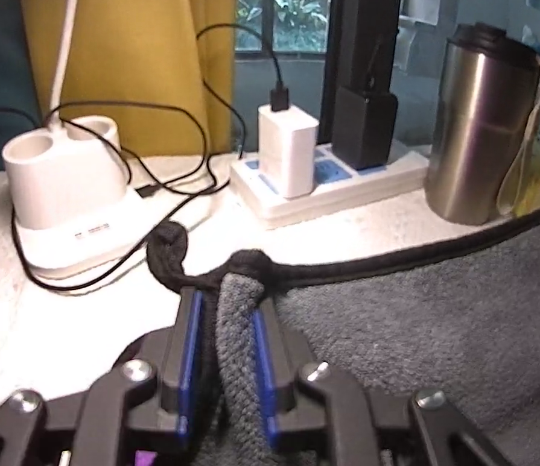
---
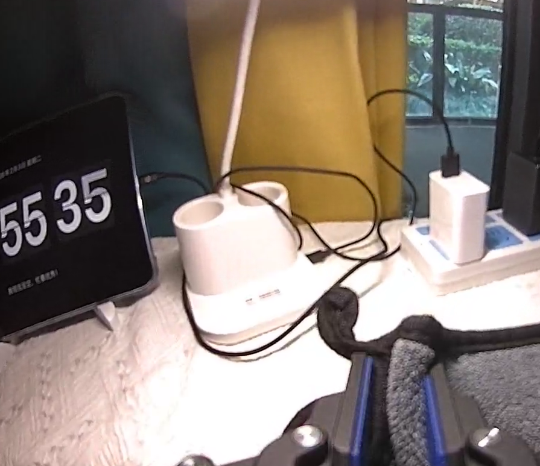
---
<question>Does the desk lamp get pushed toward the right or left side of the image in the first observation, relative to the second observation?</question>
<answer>left</answer>
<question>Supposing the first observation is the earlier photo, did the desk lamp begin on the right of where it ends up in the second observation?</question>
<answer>no</answer>
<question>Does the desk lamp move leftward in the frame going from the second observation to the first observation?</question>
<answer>yes</answer>
